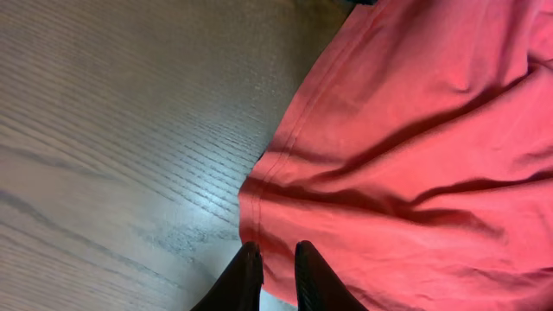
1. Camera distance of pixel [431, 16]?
Relative to the camera, pixel [431, 16] sits at a depth of 20.8 centimetres.
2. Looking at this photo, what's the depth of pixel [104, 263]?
The z-distance from the camera to pixel [104, 263] is 25.4 centimetres.
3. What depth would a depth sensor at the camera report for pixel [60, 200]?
From where the picture was taken, pixel [60, 200] is about 24.1 centimetres away.
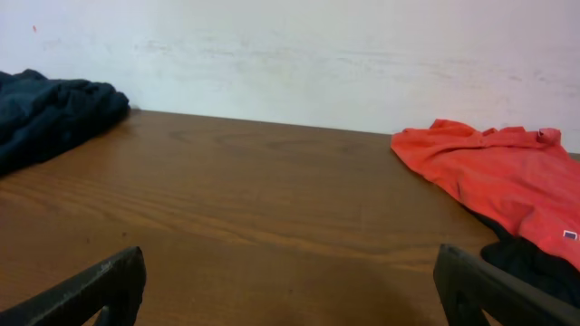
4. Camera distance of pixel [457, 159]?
Relative to the camera, pixel [457, 159] sits at a depth of 45.6 centimetres.
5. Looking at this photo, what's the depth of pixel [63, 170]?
The z-distance from the camera to pixel [63, 170] is 45.0 centimetres.
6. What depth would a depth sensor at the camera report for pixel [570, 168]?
From where the picture was taken, pixel [570, 168] is about 44.9 centimetres away.
